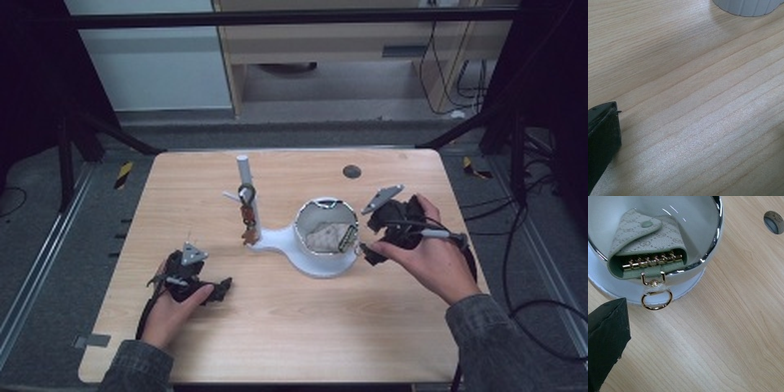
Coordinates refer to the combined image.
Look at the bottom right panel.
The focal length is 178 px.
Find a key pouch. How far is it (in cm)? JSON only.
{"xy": [647, 241], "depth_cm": 14.6}
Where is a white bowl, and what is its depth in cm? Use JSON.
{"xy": [701, 231], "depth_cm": 18.3}
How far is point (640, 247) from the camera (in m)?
0.140
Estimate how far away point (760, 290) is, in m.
0.285
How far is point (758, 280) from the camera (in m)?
0.288
